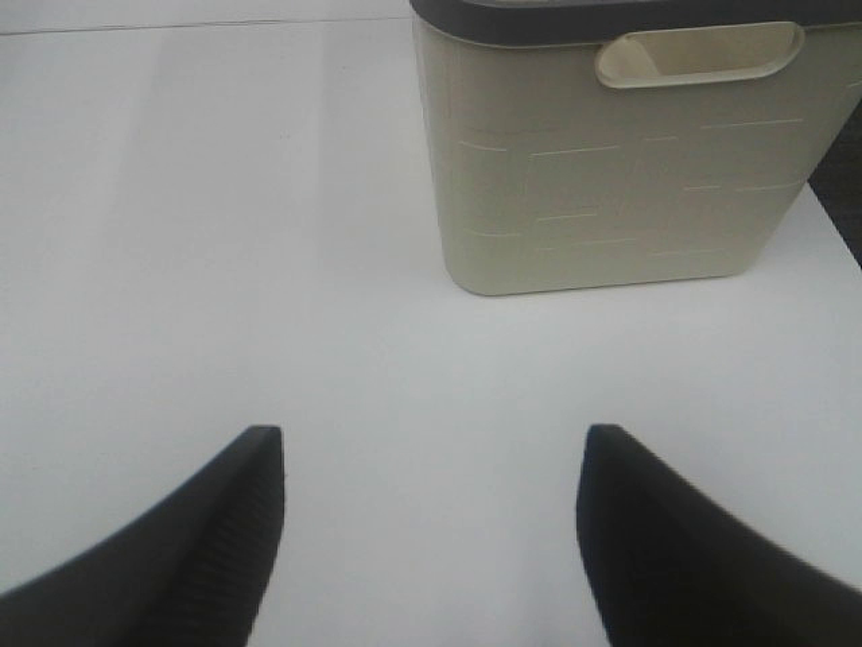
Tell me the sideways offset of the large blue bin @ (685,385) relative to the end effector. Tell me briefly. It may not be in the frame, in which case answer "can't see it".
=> can't see it
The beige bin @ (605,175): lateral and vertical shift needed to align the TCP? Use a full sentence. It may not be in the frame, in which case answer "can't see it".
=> The planar move that aligns the end effector with the beige bin @ (605,175) is 0.10 m right and 0.00 m up.
